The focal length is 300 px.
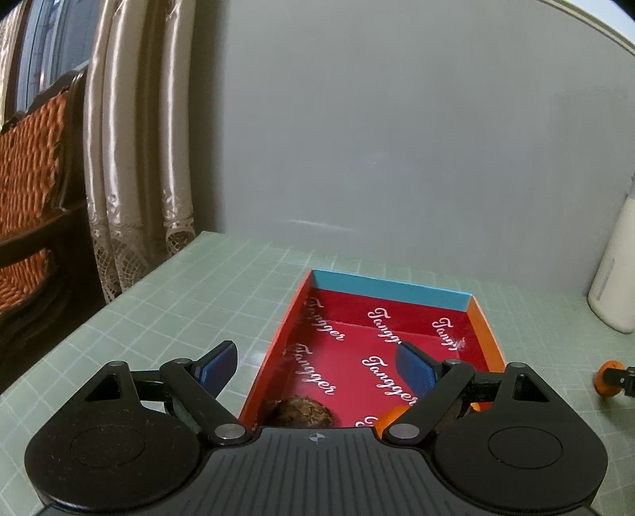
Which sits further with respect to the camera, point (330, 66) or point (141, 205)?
point (141, 205)

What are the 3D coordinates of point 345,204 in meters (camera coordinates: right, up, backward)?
(0.047, 0.115, -0.483)

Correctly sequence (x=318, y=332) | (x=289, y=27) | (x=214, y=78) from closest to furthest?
1. (x=318, y=332)
2. (x=289, y=27)
3. (x=214, y=78)

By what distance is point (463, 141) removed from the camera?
1.263ft

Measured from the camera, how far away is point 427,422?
0.06 m

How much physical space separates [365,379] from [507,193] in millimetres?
380

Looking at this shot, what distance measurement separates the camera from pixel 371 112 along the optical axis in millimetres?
407

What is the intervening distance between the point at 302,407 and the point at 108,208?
46.1 cm

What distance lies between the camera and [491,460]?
4.5 centimetres

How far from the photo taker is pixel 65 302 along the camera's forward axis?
466 mm

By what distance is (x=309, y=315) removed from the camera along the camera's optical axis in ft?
0.96

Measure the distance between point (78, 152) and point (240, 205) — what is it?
1.276ft

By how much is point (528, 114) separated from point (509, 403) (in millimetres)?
481

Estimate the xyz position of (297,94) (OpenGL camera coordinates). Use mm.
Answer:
(-32, 294, -422)

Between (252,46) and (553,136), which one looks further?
(252,46)

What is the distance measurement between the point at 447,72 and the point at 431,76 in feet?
0.09

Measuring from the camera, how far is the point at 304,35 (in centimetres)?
37.1

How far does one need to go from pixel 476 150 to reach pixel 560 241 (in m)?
0.23

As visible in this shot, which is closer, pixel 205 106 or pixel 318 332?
pixel 318 332

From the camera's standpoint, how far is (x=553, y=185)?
0.36m

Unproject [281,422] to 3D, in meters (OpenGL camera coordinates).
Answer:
(-0.022, -0.094, -0.170)

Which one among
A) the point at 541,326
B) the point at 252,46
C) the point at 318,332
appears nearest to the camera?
the point at 318,332

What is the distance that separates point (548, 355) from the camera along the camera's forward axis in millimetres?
261
